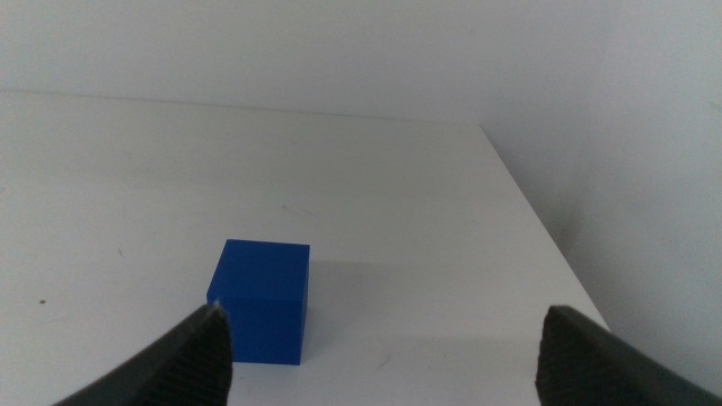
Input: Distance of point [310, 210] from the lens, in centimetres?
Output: 44.7 centimetres
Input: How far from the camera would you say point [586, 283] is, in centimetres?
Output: 64.4 centimetres
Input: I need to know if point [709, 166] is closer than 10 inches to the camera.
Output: no
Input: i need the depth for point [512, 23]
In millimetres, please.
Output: 603 millimetres
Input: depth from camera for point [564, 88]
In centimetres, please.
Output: 64.6 centimetres
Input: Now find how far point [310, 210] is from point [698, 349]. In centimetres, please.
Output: 36.8 centimetres
